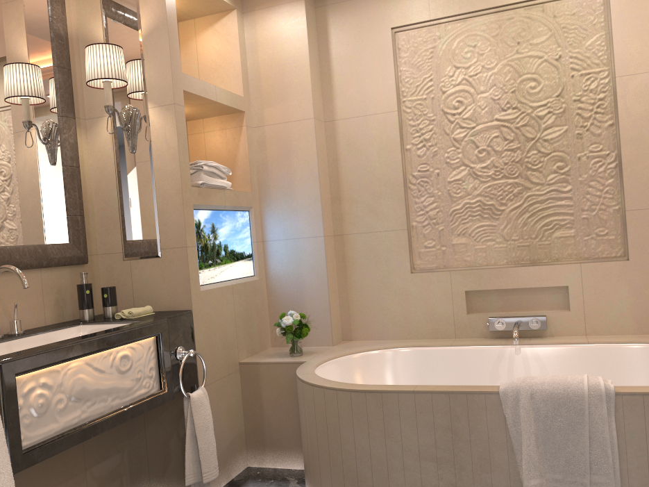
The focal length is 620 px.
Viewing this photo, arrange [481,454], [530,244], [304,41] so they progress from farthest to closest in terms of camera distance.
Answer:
[304,41], [530,244], [481,454]

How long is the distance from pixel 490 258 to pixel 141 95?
1898mm

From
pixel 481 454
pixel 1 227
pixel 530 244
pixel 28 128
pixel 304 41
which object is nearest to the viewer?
pixel 481 454

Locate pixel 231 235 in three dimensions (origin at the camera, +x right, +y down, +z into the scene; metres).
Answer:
(-0.48, -0.04, 3.18)

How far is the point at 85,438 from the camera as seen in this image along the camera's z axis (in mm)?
2019

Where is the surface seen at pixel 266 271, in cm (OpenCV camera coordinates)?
(-33, 16, 346)

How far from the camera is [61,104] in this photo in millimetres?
2739

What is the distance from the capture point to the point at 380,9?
334cm

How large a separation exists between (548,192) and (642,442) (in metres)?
1.42

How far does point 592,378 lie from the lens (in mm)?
2095

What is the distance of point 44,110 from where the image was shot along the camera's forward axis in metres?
2.66

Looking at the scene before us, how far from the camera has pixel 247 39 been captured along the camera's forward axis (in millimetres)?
3455

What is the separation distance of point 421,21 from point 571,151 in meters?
1.03

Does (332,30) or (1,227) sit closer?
(1,227)

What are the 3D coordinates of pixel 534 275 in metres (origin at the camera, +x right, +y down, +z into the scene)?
(1.06, 0.16, 3.11)

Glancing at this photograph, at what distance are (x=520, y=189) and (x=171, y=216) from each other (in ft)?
5.70

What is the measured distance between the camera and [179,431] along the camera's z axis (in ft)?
9.20

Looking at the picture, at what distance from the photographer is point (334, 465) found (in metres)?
2.44

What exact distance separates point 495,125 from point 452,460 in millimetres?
1738

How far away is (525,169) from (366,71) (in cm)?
100

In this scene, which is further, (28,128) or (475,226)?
(475,226)

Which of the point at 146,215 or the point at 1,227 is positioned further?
the point at 146,215

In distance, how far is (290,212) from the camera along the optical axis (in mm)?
3401
